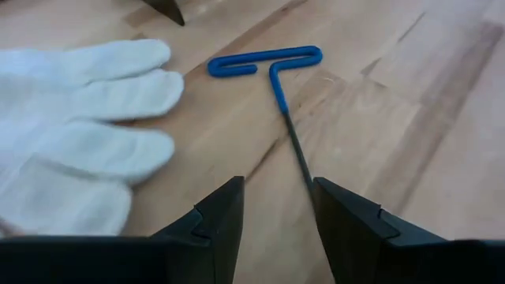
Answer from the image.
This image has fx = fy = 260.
[request] gripper pushed 5.3 centimeters where it points... still short of the white glove @ [84, 142]? (yes/no)
[reply] no
[request] Please tell me how far I should go up or down in the gripper's own frame to center on the blue T-handle key @ [272, 67]. Answer in a sentence.
[reply] The up/down offset of the blue T-handle key @ [272, 67] from the tool axis, in the gripper frame, is 4.6 centimeters up.
[request] What is the depth gap between the gripper fingertips and the blue T-handle key @ [272, 67], along the approach direction only? Answer in a sentence.
[reply] Depth-wise, along the approach, the blue T-handle key @ [272, 67] lies in front of the fingers by 8.1 centimeters.
[request] hmm, the white glove @ [84, 142]... left of my hand or right? Tell me briefly.
[reply] The white glove @ [84, 142] is positioned to the gripper's left.
[request] Looking at this wrist-camera photo, should the end effector go up or down to be pointed right at the white glove @ [84, 142]? Answer in a sentence.
[reply] In the camera picture, the jaws need to travel toward the white glove @ [84, 142] by going up.
